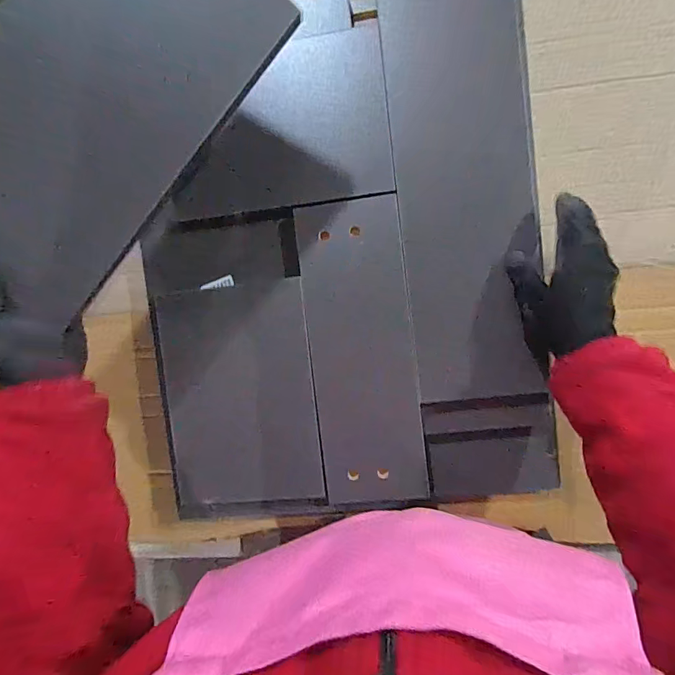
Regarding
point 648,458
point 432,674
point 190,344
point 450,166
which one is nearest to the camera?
point 432,674

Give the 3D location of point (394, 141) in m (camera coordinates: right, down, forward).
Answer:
(0.060, -0.207, 0.430)

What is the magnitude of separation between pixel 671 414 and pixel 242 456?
402 mm

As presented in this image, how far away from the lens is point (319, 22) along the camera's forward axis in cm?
44.1

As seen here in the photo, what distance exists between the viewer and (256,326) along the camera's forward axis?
0.460m

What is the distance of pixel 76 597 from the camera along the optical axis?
0.951 feet

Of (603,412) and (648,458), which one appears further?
(603,412)

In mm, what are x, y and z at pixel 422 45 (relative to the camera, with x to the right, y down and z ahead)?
(87, -299, 417)

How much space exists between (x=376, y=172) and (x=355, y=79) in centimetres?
10.0

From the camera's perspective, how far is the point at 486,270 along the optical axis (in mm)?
426

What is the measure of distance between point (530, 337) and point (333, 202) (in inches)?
9.86

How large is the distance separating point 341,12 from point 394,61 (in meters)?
0.089

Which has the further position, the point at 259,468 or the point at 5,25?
the point at 259,468

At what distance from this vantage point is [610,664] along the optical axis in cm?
18.1

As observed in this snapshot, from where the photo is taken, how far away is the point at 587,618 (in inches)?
7.95

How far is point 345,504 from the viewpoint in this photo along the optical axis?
455 millimetres

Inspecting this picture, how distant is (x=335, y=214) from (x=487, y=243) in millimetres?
163

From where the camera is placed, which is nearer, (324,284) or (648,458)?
(648,458)

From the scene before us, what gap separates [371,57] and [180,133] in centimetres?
21.9

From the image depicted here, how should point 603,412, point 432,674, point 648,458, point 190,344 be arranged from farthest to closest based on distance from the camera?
point 190,344 → point 603,412 → point 648,458 → point 432,674

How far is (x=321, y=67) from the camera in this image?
1.423ft

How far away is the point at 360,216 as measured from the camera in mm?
439

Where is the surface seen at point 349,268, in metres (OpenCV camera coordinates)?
(0.013, -0.075, 0.443)
